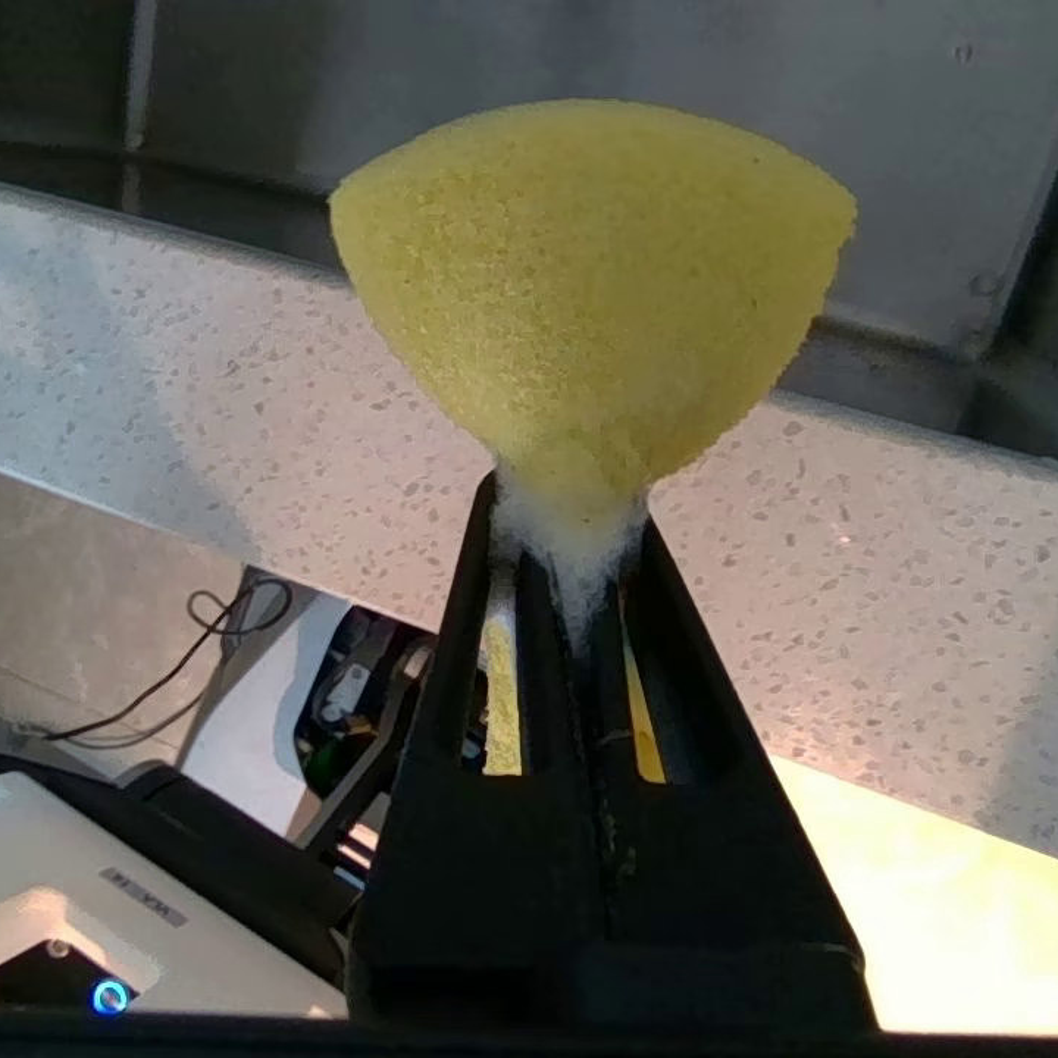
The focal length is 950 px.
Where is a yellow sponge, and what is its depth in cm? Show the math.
Position in the image: (589, 240)
Edge pixels: (433, 396), (733, 128)
Apparent size = √((733 − 433)² + (396 − 128)²) = 402 px
Actual size ≈ 4.2 cm
Depth = focal length × actual size / apparent size = 950 × 4.2 / 402 = 9.9 cm
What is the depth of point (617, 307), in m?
0.095
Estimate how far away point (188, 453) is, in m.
0.328
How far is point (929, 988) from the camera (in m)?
1.160
